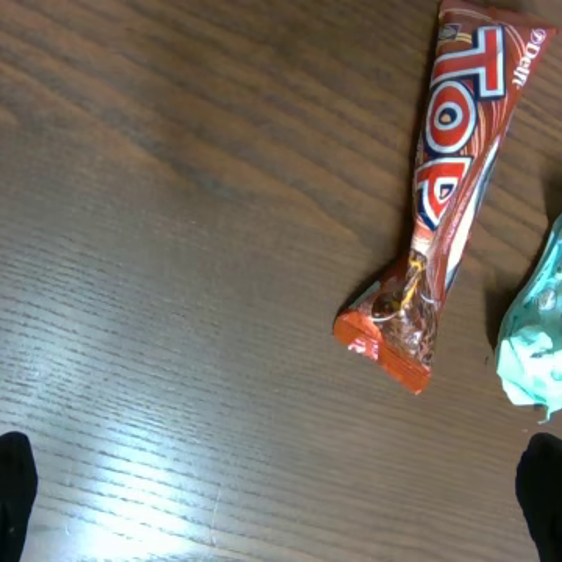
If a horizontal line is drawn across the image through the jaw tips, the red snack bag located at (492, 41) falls above it.
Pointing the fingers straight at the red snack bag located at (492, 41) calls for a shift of 9.0 cm to the right and 7.0 cm up.
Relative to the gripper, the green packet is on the right.
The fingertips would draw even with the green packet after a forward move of 13.6 cm.
